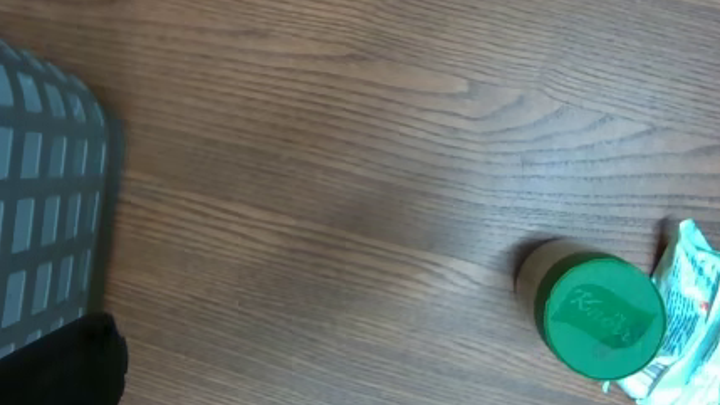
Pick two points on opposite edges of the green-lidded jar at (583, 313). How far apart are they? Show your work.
True size: about 6.3 cm
Edge pixels: (550, 347), (632, 265)
Size in pixels = sqrt((632 - 550)^2 + (347 - 265)^2) = 116 px
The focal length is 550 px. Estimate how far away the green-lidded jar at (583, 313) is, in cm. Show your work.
Depth = focal length * true size / size in pixels = 550 * 6.3 / 116 = 29.9 cm
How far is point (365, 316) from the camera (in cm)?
37.8
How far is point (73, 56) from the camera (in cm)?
39.3
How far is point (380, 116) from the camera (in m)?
0.384
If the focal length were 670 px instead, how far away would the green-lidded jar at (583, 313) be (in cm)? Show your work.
Depth = focal length * true size / size in pixels = 670 * 6.3 / 116 = 36.4 cm
